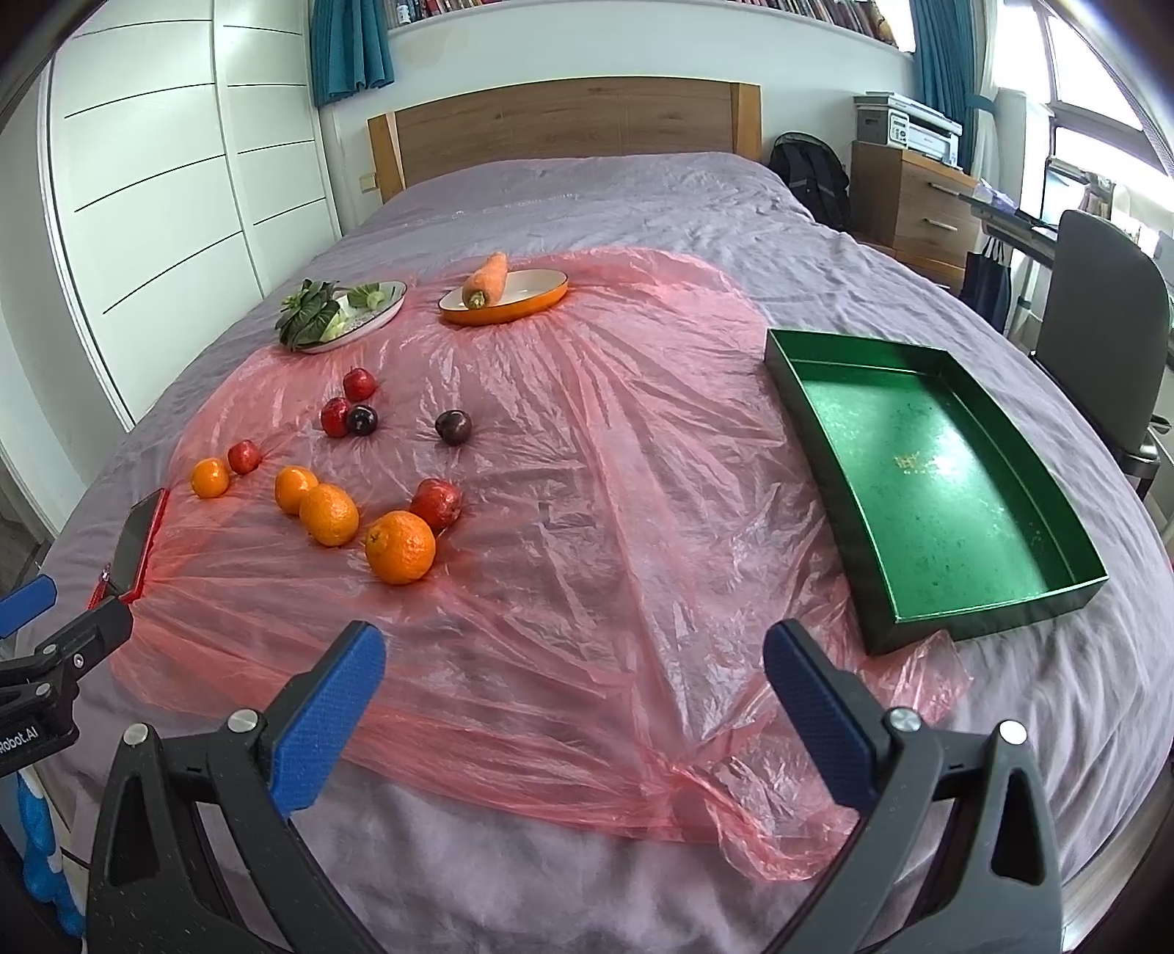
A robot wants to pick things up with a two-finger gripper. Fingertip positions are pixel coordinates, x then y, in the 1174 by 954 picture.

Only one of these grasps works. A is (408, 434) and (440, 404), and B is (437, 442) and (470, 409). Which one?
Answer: B

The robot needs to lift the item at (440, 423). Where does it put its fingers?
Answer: [[436, 440], [470, 410]]

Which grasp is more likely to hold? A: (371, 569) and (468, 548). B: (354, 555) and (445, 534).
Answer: B

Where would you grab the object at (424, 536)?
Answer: [[360, 546], [440, 538]]

